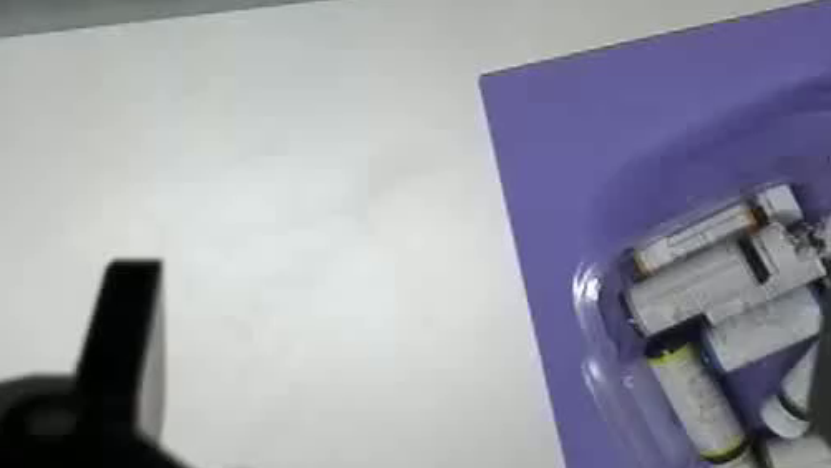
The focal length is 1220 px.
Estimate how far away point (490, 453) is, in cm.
64.1
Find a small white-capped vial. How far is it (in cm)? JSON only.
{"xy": [767, 208], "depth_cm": 55.6}
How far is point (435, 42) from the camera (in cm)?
60.3
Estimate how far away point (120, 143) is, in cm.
65.6
